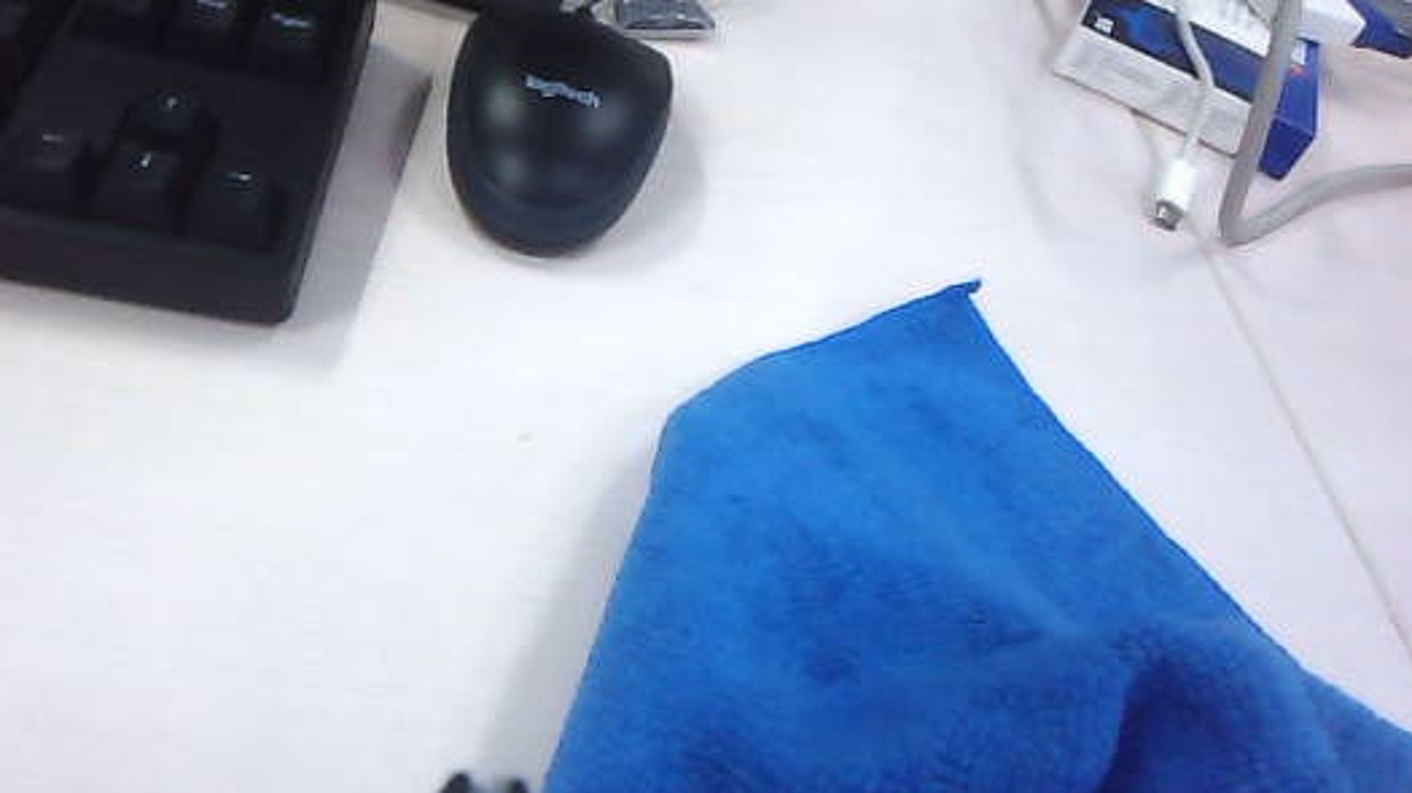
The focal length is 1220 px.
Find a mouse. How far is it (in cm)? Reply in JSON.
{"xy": [560, 100], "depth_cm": 32.0}
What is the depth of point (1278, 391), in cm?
36.7
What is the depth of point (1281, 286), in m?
0.413
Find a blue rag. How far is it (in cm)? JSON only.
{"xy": [913, 692], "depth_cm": 18.5}
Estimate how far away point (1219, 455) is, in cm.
33.7
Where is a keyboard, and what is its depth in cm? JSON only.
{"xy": [17, 60], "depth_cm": 28.1}
